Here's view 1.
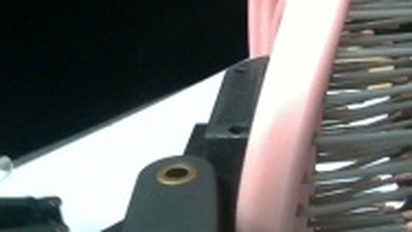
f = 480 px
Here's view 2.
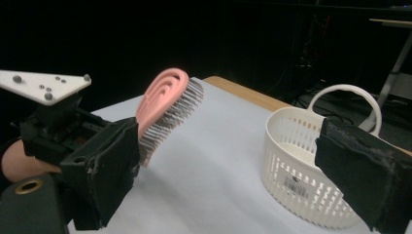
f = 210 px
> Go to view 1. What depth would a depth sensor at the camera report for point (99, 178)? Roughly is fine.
20 inches
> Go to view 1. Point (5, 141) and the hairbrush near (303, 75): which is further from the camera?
point (5, 141)
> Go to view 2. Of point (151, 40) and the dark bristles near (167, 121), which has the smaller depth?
the dark bristles near (167, 121)
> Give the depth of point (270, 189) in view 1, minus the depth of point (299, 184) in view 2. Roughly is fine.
-8 inches
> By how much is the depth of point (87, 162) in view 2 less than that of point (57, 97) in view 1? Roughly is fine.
44 inches
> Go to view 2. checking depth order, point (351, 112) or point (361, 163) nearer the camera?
point (361, 163)
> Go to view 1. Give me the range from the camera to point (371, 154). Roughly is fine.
3 inches
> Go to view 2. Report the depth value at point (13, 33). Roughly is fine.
31 inches
